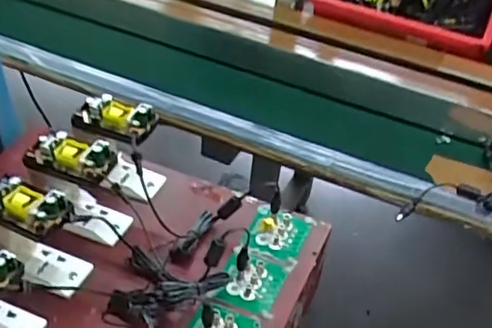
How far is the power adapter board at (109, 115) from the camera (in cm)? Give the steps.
Edges: (78, 108), (155, 127)
Physical size ≈ 8.6 cm
Size in the image = √((155 − 78)² + (127 − 108)²) = 79 px
Focal length ≈ 560 px
Depth = focal length × physical size / size in the image = 560 × 8.6 / 79 = 61.0 cm
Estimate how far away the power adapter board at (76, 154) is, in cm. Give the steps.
Edges: (32, 145), (115, 166)
Physical size ≈ 8.4 cm
Size in the image = √((115 − 32)² + (166 − 145)²) = 86 px
Depth = focal length × physical size / size in the image = 560 × 8.4 / 86 = 54.7 cm
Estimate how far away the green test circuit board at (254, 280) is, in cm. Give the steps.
Edges: (258, 250), (234, 305)
Physical size ≈ 6.1 cm
Size in the image = √((258 − 234)² + (305 − 250)²) = 60 px
Depth = focal length × physical size / size in the image = 560 × 6.1 / 60 = 56.9 cm
